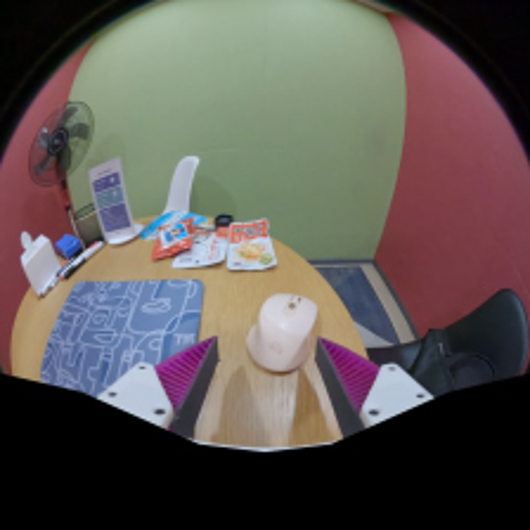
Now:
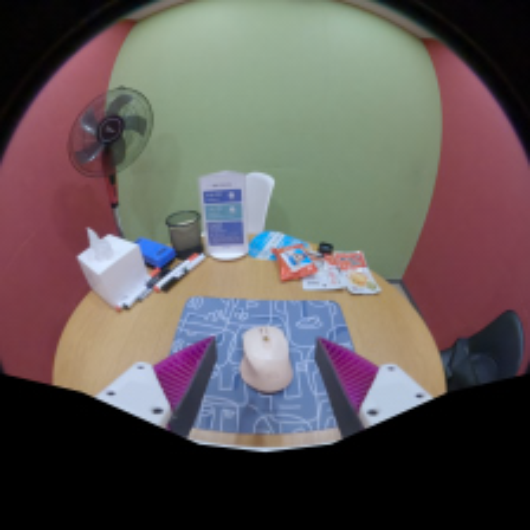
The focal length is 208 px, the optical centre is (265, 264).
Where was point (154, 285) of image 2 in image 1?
[60, 273]
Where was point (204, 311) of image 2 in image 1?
[81, 293]
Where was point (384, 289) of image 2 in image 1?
[284, 263]
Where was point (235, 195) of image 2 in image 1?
[115, 179]
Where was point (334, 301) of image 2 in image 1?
[199, 280]
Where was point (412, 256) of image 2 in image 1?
[383, 233]
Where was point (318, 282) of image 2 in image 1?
[191, 259]
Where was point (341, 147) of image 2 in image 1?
[284, 119]
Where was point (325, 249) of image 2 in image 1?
[222, 222]
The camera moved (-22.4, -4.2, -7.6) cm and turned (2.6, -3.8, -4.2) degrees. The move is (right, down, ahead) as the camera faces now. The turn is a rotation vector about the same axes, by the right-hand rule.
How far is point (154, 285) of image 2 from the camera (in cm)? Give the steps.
Match in image 1: (60, 273)
Lens distortion: too large to triangulate
Depth by eye ≈ 39.2 cm
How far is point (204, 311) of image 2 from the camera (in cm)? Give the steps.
Match in image 1: (81, 293)
Lens distortion: too large to triangulate
Depth by eye ≈ 36.1 cm
